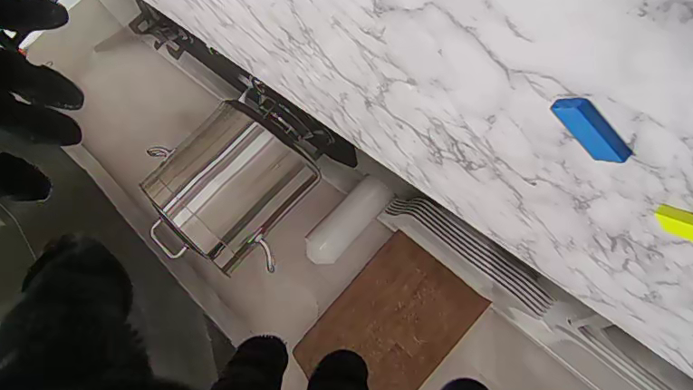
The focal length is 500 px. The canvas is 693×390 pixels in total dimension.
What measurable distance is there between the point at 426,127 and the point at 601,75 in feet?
0.775

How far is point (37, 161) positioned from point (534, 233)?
0.921 meters

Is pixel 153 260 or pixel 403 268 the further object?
pixel 153 260

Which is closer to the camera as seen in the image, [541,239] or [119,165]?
[541,239]

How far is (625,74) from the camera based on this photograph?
22.2 cm

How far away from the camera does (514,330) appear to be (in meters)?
0.678

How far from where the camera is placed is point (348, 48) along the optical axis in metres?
0.418

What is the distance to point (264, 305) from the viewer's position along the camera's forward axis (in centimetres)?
74.7

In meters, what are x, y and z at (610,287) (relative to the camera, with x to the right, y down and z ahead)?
(0.254, 0.089, 0.513)

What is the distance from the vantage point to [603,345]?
651 millimetres

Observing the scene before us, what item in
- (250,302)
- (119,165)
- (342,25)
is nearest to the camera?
(342,25)

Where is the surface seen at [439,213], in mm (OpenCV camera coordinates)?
(133, 27, 741)

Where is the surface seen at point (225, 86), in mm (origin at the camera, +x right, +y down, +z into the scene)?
(-240, -213, 949)

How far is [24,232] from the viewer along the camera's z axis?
87.2 cm

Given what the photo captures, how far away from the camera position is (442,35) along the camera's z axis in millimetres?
295

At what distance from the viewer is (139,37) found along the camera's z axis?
1032 mm

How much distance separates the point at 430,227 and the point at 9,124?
0.577 metres

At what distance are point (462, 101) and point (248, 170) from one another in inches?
21.75

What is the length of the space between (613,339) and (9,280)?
0.954m

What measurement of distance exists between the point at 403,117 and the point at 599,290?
0.276 m

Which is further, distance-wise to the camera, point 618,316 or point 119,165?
point 119,165

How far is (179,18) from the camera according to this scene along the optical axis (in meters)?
0.836

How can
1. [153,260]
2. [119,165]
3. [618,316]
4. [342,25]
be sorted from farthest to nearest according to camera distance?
[119,165], [153,260], [618,316], [342,25]
